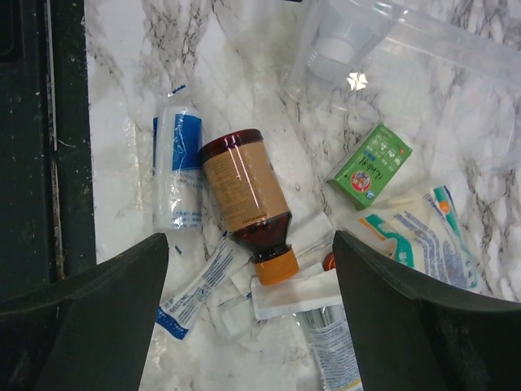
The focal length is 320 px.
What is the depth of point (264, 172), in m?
0.201
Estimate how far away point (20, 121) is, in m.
0.227
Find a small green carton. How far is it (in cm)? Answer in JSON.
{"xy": [361, 178], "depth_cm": 22.9}
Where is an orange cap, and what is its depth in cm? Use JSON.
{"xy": [272, 272], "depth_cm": 20.4}
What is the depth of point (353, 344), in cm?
11.7
